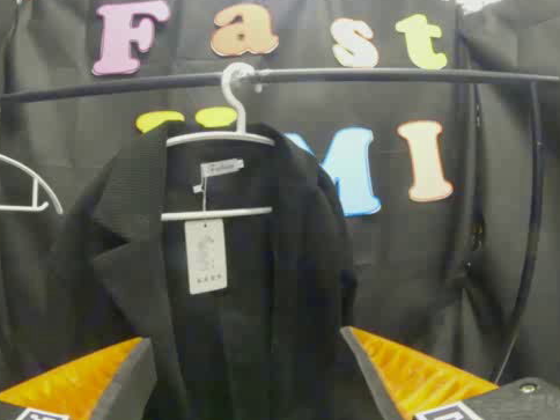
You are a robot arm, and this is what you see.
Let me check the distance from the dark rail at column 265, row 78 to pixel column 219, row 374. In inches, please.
17
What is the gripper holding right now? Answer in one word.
Nothing
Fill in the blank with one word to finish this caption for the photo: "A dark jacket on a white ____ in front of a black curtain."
Hanger
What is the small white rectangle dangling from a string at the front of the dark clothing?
A tag
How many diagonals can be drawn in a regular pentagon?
A regular pentagon has five diagonals.
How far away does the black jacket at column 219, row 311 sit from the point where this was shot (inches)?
17
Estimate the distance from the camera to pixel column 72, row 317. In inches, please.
12
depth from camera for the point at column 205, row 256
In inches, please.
16
